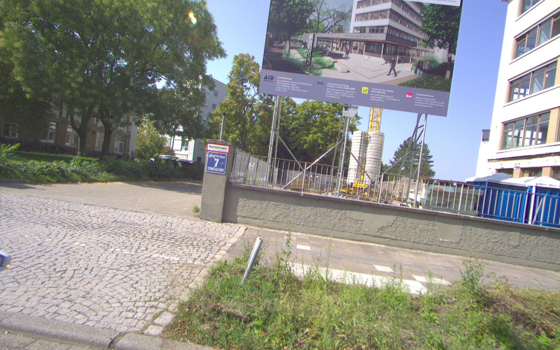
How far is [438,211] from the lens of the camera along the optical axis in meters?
6.97

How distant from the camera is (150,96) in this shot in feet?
55.6

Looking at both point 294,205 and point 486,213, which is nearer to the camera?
point 294,205

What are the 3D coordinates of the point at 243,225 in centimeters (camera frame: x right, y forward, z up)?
(-94, 721, -101)

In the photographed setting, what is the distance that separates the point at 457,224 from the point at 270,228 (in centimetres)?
454

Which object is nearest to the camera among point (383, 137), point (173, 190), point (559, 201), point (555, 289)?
point (555, 289)

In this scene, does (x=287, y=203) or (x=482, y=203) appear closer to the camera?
(x=287, y=203)

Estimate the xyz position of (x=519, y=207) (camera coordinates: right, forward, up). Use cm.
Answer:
(659, 796, -65)

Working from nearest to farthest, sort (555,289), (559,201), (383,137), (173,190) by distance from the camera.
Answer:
(555,289), (559,201), (173,190), (383,137)

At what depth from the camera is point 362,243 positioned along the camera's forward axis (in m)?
6.86

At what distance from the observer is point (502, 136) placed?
2662 centimetres

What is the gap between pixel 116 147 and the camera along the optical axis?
35530 mm

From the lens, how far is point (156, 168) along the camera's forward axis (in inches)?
664

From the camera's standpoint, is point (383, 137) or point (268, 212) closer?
point (268, 212)

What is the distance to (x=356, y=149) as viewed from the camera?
28.7 metres

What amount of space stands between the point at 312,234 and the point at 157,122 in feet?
44.6

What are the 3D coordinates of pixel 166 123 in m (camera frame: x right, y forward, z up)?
(-6.88, 17.20, 3.39)

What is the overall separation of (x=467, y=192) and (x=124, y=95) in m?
15.9

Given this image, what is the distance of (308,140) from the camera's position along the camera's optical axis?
3255 centimetres

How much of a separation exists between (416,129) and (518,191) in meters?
3.16

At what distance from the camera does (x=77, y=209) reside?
258 inches

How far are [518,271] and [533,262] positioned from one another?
104cm

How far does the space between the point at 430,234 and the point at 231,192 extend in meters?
5.01
